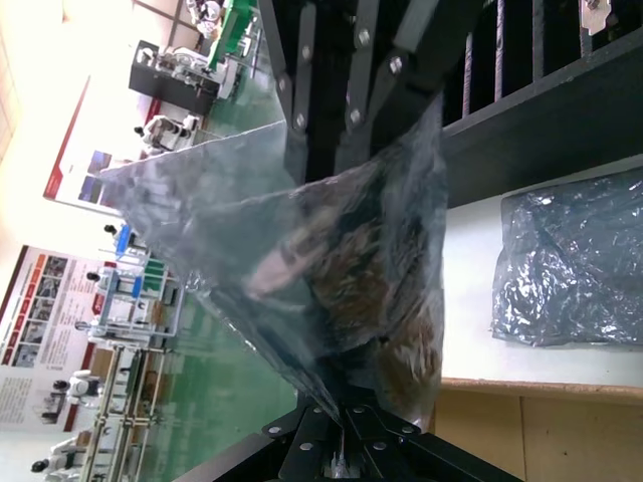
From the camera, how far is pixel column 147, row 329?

roughly 5.90 m

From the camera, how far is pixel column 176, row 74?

roughly 6.25 m

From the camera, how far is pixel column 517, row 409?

roughly 0.40 m

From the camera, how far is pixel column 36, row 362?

roughly 5.81 m

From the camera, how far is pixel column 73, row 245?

roughly 6.29 m

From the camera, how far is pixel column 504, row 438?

roughly 0.41 m

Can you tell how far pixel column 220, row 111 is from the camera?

roughly 7.02 m

